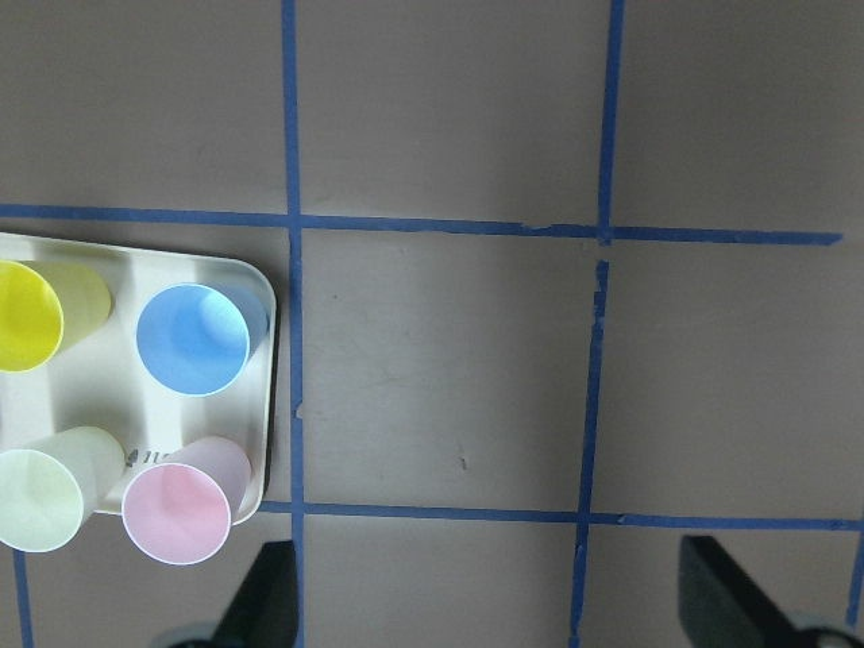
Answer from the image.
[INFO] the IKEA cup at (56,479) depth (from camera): 447mm
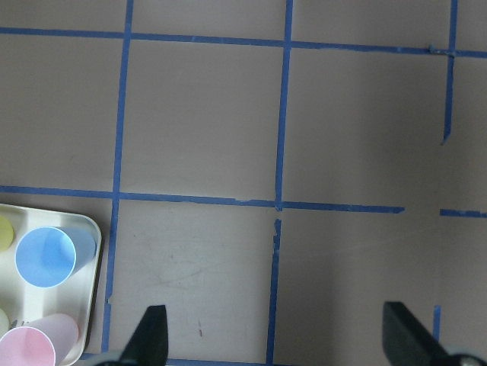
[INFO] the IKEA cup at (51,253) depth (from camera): 488mm
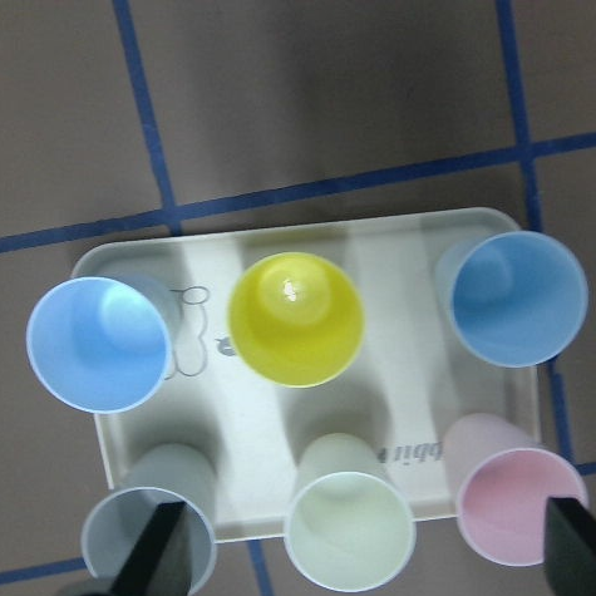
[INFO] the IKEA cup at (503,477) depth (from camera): 335mm
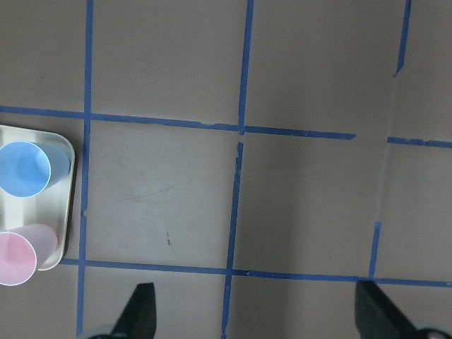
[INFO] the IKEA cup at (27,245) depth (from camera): 472mm
